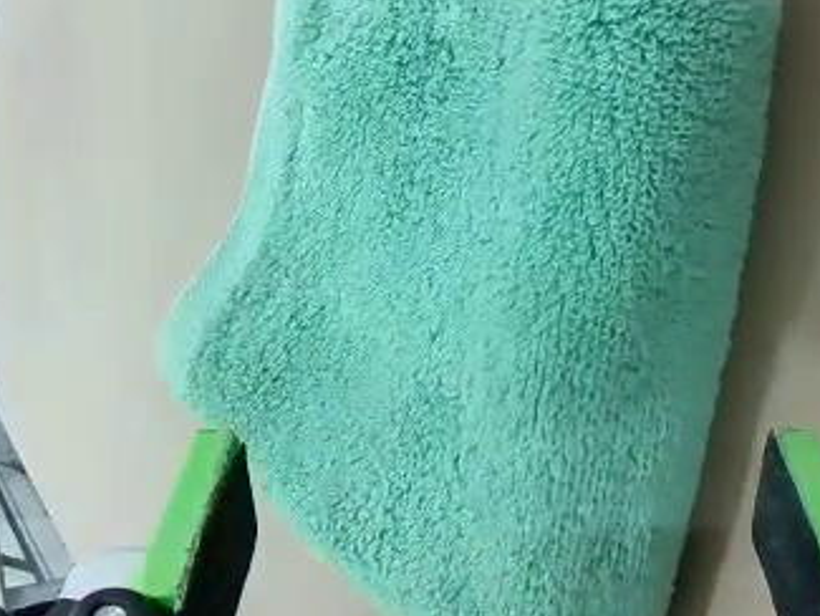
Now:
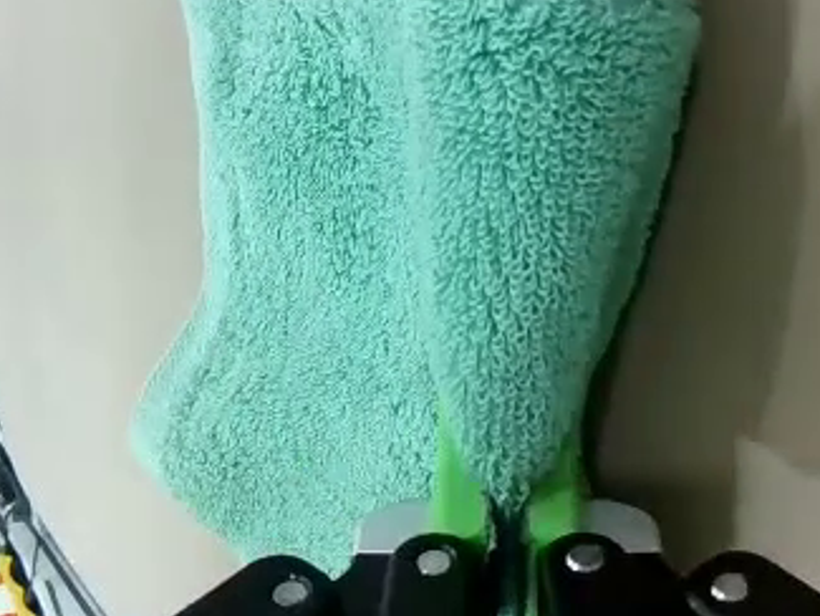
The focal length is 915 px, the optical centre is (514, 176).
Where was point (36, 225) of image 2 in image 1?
[67, 144]
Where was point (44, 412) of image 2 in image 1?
[36, 329]
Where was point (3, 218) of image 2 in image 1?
[31, 134]
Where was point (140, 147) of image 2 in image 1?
[198, 77]
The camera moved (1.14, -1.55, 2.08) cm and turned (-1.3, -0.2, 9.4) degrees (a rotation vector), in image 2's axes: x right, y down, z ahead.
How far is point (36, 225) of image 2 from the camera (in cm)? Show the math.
Same point in image 1: (67, 144)
Lens distortion: too large to triangulate
Estimated depth ≈ 47.3 cm
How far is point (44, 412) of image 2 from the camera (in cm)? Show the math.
Same point in image 1: (36, 329)
Lens distortion: too large to triangulate
Estimated depth ≈ 56.1 cm
